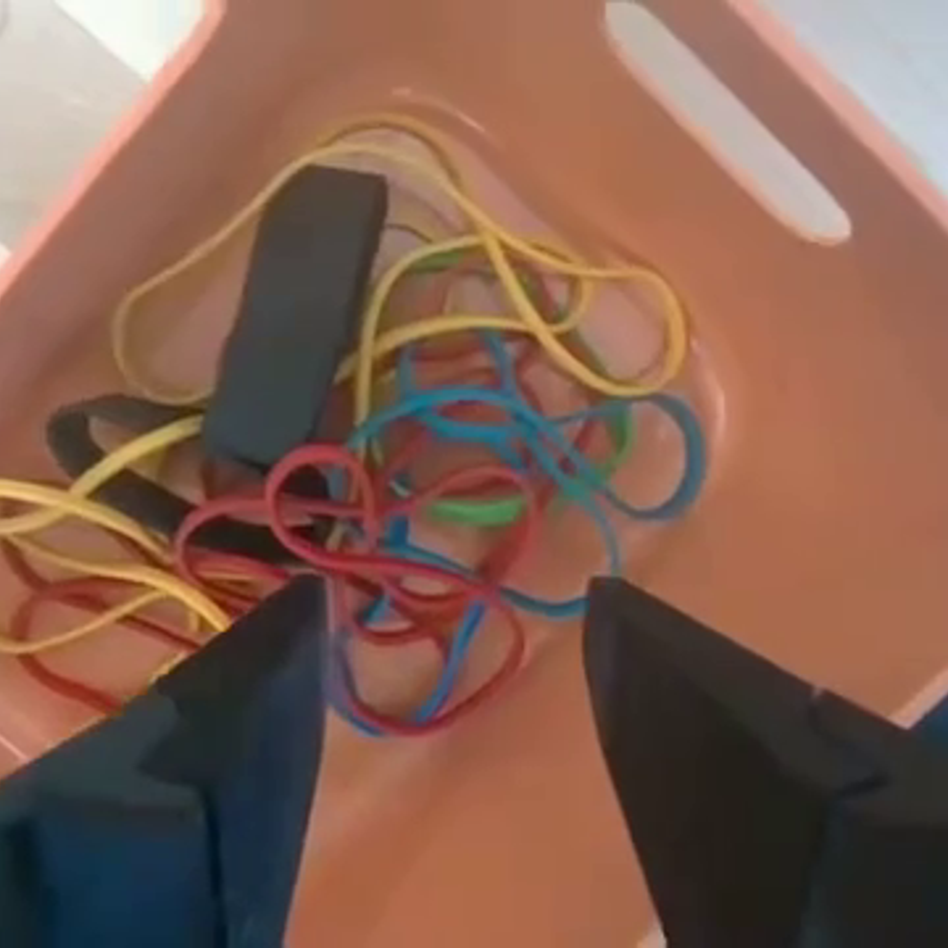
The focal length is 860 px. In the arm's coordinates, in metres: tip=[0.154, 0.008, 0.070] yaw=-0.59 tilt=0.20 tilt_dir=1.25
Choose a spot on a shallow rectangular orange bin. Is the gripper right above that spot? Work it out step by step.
Shallow rectangular orange bin: pixel (862, 551)
Going straight down, the gripper lands at: (449, 504)
Offset right in the picture ≈ 0.067 m
Offset up in the picture ≈ 0.000 m
Picture right, in the arm's axes = (cos(yaw), sin(yaw)) = (cos(-0.59), sin(-0.59)) = (0.831, -0.556)
Picture up, in the arm's axes = (-sin(yaw), cos(yaw)) = (0.556, 0.831)
Move = offset right · picture right + offset up · picture up = 0.067 · (0.831, -0.556) + 0.000 · (0.556, 0.831) = (0.056, -0.037) m
Target = tip + move = (0.154, 0.008) + (0.056, -0.037) = (0.210, -0.029) m
Distance to move = √(0.056² + (-0.037)²) = 0.067 m
Lined up (within 0.02 m)? 0.067 ≥ 0.02, so no
